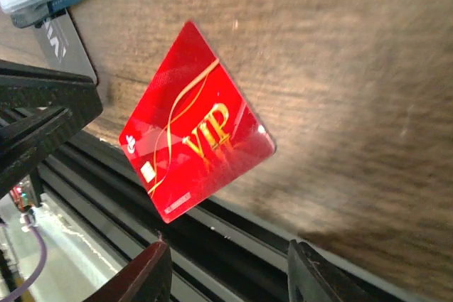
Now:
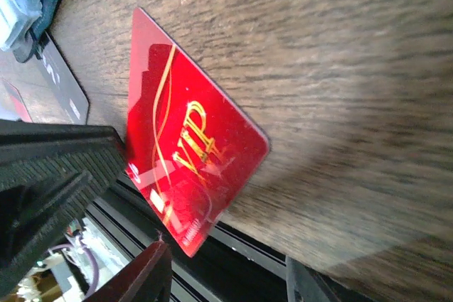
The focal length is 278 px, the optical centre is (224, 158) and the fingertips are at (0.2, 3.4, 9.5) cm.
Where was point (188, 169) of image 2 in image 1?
[194, 152]
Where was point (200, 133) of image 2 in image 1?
[218, 129]
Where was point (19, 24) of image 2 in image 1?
out of view
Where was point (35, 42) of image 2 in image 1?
[49, 14]
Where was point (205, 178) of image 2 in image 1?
[210, 162]
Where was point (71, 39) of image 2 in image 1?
[97, 23]
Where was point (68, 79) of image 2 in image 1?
[78, 56]
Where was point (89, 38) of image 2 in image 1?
[121, 28]
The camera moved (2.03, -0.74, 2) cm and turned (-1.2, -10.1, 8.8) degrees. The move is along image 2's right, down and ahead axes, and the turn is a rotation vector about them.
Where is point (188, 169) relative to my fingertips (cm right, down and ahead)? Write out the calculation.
In image 1: (194, 152)
Lens distortion: small
Corrected for the turn = (194, 152) rotated by (1.2, 10.1, -8.8) degrees = (242, 147)
Parallax in x = 242 - 188 = 54 px
Pixels from centre = 242 - 224 = 18 px
Depth = (focal length · move right - pixels from centre · move ahead) / parallax = (278 · 2.03 - 18 · 2) / 54 = (564.34 - 36) / 54 = 528.34 / 54 = 9.8 cm
Right of the camera = (x - centre x) · depth / focal length = (188 - 224) · 9.8 / 278 = -1.3 cm
Down from the camera = (y - centre y) · depth / focal length = (169 - 158) · 9.8 / 278 = 0.4 cm
From the fingertips = (right, down, depth) - fingertips = (-1.3, 0.4, 9.8) - (0.2, 3.4, 9.5) = (-1.5, -3.0, 0.3) cm
Would the fingertips close on that exact spot? no
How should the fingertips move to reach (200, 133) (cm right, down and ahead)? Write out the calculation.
In image 1: (218, 129)
Lens distortion: small
Corrected for the turn = (218, 129) rotated by (1.2, 10.1, -8.8) degrees = (262, 120)
Parallax in x = 262 - 200 = 62 px
Pixels from centre = 262 - 224 = 38 px
Depth = (focal length · move right - pixels from centre · move ahead) / parallax = (278 · 2.03 - 38 · 2) / 62 = (564.34 - 76) / 62 = 488.34 / 62 = 7.9 cm
Right of the camera = (x - centre x) · depth / focal length = (200 - 224) · 7.9 / 278 = -0.7 cm
Down from the camera = (y - centre y) · depth / focal length = (133 - 158) · 7.9 / 278 = -0.7 cm
From the fingertips = (right, down, depth) - fingertips = (-0.7, -0.7, 7.9) - (0.2, 3.4, 9.5) = (-0.9, -4.1, -1.6) cm
Would the fingertips close on that exact spot? no
